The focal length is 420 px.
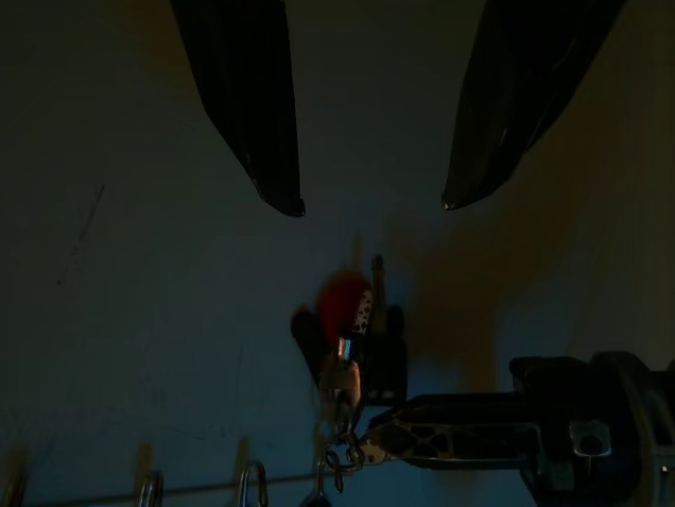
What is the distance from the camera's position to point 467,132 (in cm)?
9.2

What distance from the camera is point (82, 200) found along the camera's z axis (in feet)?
0.502

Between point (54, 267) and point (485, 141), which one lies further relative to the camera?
point (54, 267)

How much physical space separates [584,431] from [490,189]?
0.291ft

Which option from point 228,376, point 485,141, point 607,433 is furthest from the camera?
point 228,376

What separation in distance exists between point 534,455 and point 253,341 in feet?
0.385

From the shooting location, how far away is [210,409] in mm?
175

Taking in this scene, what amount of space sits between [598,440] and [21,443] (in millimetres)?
187

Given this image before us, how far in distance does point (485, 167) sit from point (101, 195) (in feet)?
0.452

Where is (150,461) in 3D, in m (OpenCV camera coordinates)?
(-0.074, 0.082, 0.163)

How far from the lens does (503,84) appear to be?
7.3 cm

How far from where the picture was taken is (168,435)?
16.7 cm

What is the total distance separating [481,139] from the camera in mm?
86

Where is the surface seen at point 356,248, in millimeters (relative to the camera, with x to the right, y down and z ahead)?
(9, -3, 213)

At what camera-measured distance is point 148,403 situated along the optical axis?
0.537 feet

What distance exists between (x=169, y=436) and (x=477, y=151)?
157 mm

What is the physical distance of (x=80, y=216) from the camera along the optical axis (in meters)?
0.153

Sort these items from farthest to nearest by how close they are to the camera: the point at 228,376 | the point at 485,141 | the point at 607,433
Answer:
the point at 228,376
the point at 607,433
the point at 485,141

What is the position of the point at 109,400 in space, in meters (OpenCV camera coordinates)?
(-0.086, 0.055, 0.157)

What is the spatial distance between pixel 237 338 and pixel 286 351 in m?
0.024

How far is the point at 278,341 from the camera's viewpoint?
19.2 cm

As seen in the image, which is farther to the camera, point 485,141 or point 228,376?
point 228,376
